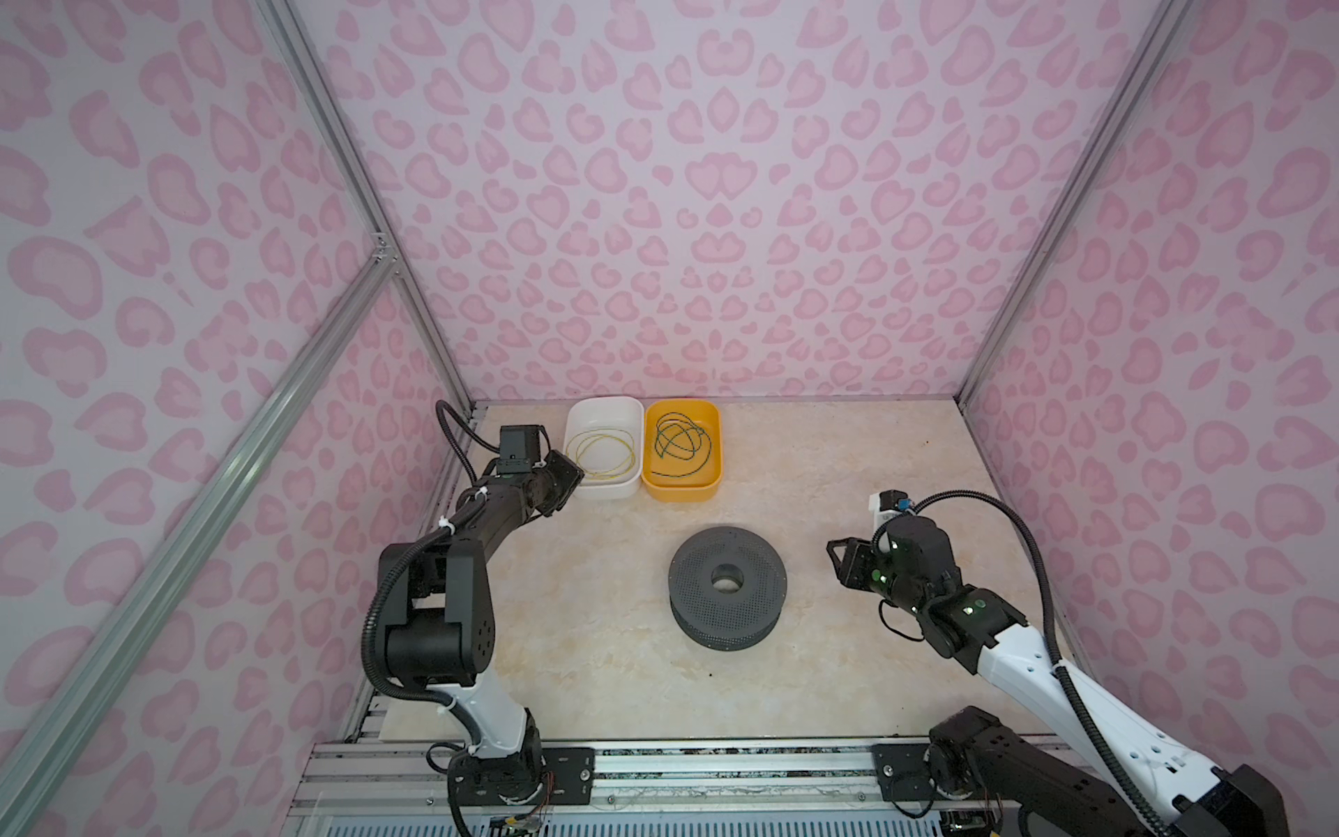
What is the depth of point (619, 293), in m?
1.053
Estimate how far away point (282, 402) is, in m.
0.688
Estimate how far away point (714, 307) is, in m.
1.078
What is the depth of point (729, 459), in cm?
112.7
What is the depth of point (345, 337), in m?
0.803
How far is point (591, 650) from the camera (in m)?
0.871
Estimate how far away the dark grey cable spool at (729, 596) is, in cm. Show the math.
Edge pixels: (729, 542), (729, 651)
Real size ~ 17.9 cm
Apparent size = 651 - 542 = 109 px
Focal length ~ 520 px
Distance = focal length * real size / apparent size = 520 * 17.9 / 109 = 85.4 cm
